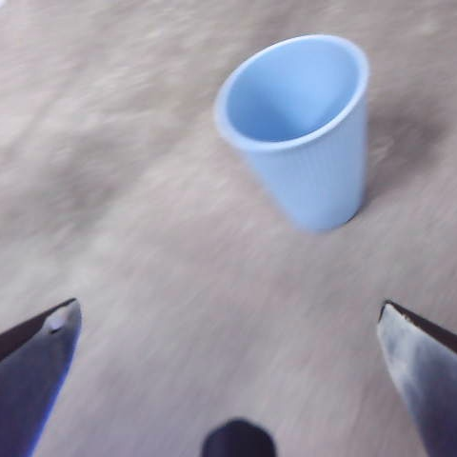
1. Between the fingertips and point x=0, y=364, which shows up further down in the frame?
point x=0, y=364
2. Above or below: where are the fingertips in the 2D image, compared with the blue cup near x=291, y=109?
below
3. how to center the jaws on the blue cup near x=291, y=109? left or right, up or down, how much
right 4.0 cm, up 4.3 cm
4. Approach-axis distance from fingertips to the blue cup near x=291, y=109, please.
~17.8 cm
